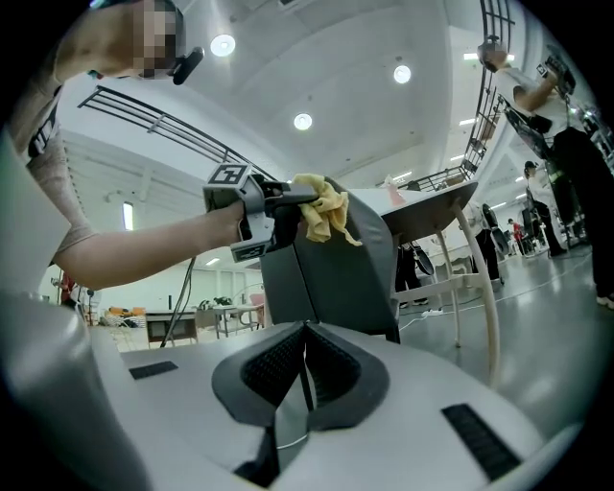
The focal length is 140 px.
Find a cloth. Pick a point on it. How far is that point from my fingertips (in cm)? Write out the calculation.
Where the fingertips would meet: at (297, 316), depth ≈ 10.7 cm
Cloth: at (329, 210), depth ≈ 25.7 cm
Ahead = object depth − fingertip depth = 25.7 − 10.7 = 15.0 cm
Right of the fingertips ≈ 4.8 cm
Down from the fingertips ≈ -12.1 cm
Straight-line distance = √(ahead² + right² + down²) = √(15.0² + 4.8² + (-12.1)²) = 19.9 cm
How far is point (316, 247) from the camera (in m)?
0.357
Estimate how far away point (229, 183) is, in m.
0.194
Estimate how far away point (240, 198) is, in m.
0.197
